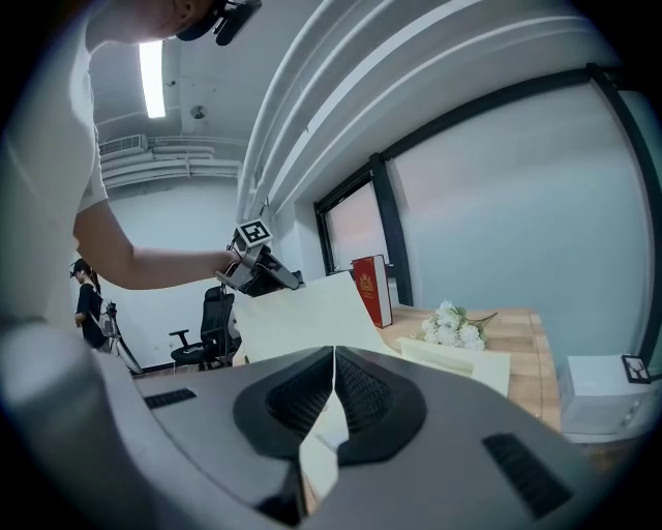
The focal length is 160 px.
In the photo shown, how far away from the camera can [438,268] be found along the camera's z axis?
91.4 cm

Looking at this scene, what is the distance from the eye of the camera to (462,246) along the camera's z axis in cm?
76.6

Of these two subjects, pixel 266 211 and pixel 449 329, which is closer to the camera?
pixel 449 329

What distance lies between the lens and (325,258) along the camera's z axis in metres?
1.795

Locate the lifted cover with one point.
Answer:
[305, 310]

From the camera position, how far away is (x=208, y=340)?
144.1cm

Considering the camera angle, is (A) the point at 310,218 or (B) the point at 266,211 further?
(B) the point at 266,211

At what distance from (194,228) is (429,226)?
2.832 m

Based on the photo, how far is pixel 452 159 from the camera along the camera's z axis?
0.696m

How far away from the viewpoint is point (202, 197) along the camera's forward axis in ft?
6.207

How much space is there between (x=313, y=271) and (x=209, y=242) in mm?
1672

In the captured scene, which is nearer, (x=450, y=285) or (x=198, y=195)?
(x=450, y=285)

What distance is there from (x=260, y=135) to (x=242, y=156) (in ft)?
5.729

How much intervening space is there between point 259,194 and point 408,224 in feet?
5.216

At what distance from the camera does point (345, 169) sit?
119.9 centimetres

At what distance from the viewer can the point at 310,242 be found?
1.730 meters

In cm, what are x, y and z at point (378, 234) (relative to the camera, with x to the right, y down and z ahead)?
(37.1, -27.5, 124.3)

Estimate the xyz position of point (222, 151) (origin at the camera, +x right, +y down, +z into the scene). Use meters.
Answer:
(-1.725, -1.826, 1.818)
